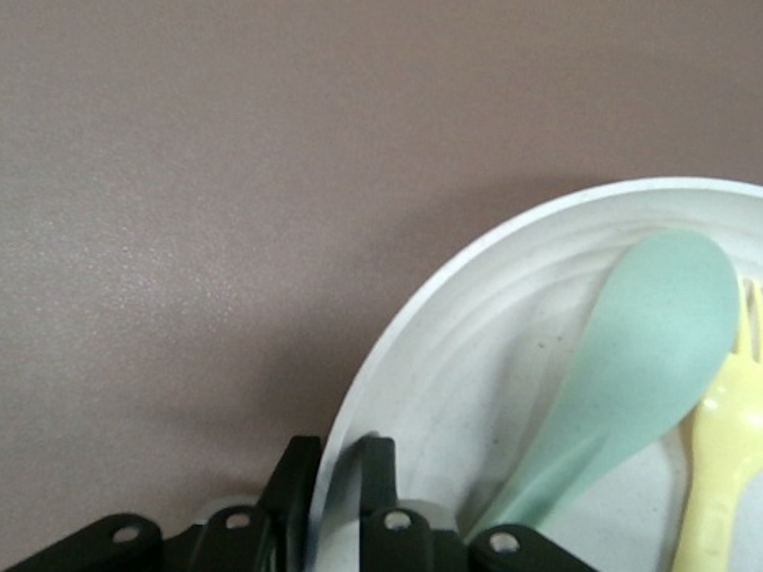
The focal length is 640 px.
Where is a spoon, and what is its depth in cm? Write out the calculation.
Pixel: (654, 347)
Endpoints: (567, 503), (708, 239)
Apparent span = √((708 - 567)² + (503 - 239)²) = 299 px
Physical span ≈ 7.9 cm
Depth = focal length · physical span / apparent span = 640 · 7.9 / 299 = 16.9 cm
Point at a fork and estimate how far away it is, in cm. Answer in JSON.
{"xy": [744, 412], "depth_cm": 16.6}
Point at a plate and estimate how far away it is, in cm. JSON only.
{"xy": [458, 383], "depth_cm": 16.8}
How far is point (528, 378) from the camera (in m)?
0.171
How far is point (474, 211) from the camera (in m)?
0.182
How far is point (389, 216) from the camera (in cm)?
18.0
